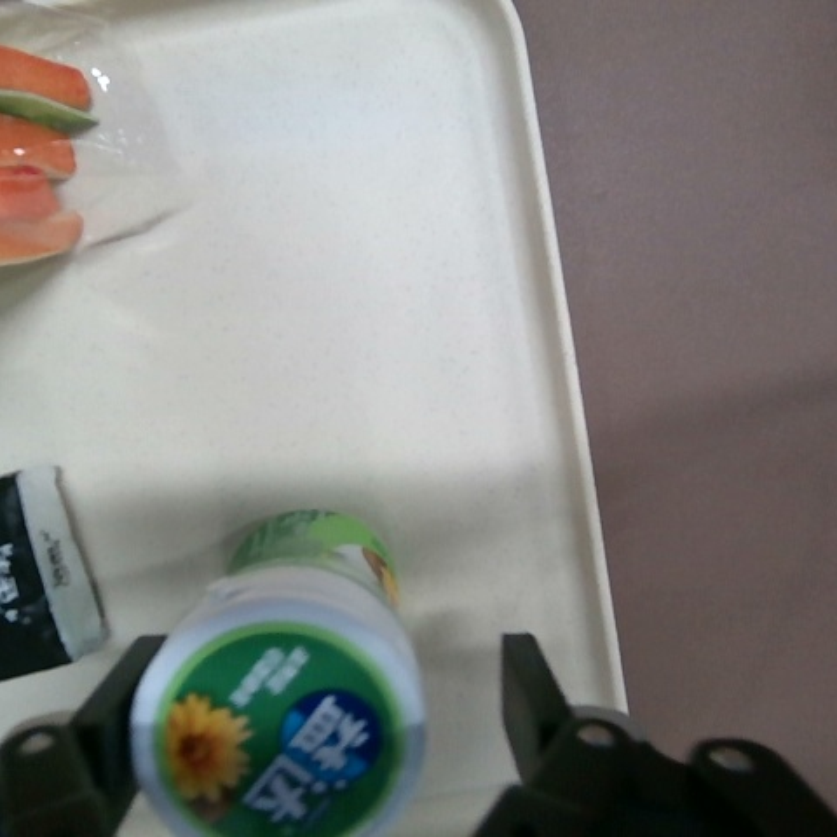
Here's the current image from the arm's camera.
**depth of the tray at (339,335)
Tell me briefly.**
Maybe 199 mm.

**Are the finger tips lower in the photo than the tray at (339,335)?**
Yes.

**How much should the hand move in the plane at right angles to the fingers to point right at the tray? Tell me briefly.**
4 mm left and 72 mm up should do it.

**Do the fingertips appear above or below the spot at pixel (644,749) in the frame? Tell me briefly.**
In the frame, the fingertips are above the spot at pixel (644,749).

